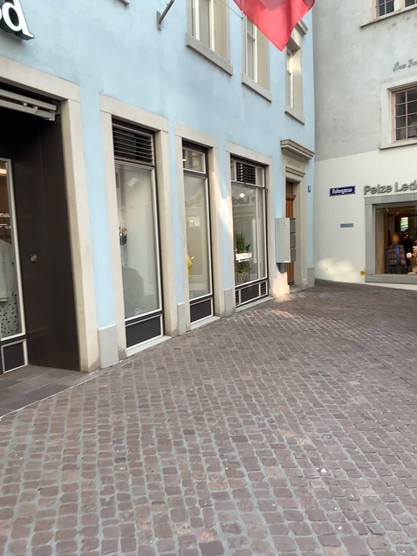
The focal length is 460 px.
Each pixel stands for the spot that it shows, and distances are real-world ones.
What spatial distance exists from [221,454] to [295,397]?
48.7 inches

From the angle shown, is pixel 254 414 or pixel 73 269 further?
pixel 73 269

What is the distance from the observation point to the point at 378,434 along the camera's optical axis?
10.8 feet

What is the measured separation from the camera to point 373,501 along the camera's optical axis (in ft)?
8.13

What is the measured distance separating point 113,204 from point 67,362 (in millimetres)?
1701

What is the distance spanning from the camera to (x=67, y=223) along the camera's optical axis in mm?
4465

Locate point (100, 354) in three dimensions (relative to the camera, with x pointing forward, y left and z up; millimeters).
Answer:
(4730, 1119, -794)

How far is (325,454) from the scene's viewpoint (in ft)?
9.73

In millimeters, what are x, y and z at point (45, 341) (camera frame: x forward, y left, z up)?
(4727, 1674, -661)

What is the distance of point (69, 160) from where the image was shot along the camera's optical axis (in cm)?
439

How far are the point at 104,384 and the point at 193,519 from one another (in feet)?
6.95

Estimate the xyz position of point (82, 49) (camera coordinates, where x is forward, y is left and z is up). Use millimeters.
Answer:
(4457, 1222, 2182)

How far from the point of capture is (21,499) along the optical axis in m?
2.37

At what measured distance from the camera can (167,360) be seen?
4949 millimetres

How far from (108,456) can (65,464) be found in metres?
0.26

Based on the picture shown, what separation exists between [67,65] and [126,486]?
368 centimetres

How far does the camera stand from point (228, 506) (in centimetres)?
238

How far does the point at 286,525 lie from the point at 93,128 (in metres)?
3.94

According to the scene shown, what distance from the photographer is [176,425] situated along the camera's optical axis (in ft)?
10.9
